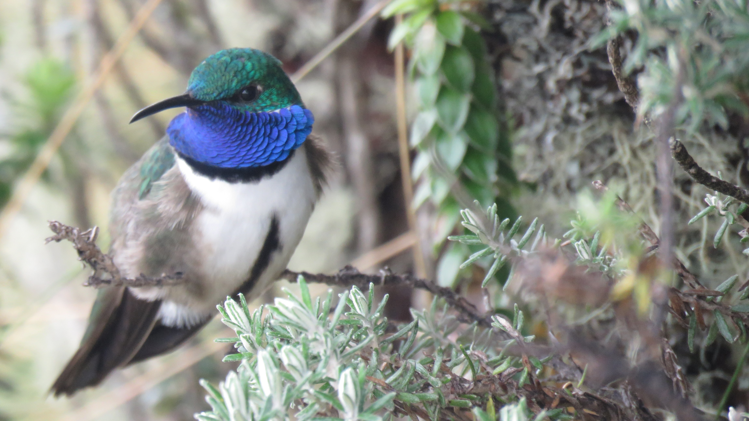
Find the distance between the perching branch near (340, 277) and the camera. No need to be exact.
Roughly 240 millimeters.
